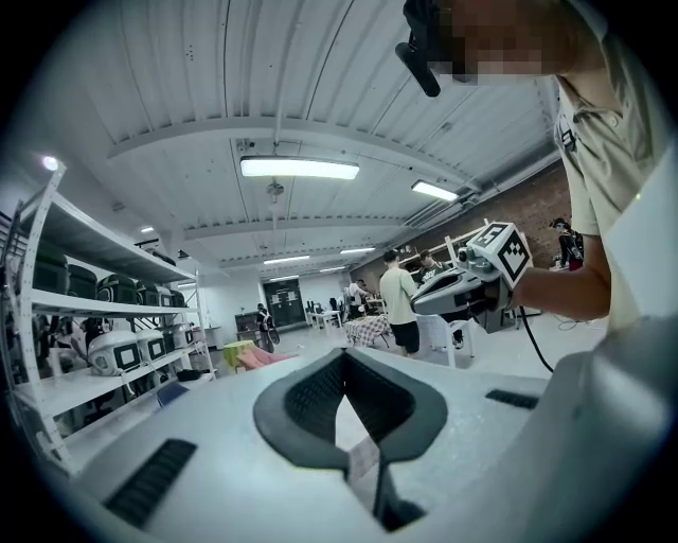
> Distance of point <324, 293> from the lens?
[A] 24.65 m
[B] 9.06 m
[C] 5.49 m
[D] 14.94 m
[C]
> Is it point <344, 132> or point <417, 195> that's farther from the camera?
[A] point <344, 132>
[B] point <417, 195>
[B]
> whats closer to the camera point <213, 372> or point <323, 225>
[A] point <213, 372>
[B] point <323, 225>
[A]
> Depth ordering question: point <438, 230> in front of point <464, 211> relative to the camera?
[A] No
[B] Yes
[A]
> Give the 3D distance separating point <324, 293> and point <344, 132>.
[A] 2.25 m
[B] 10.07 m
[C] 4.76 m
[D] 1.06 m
[C]
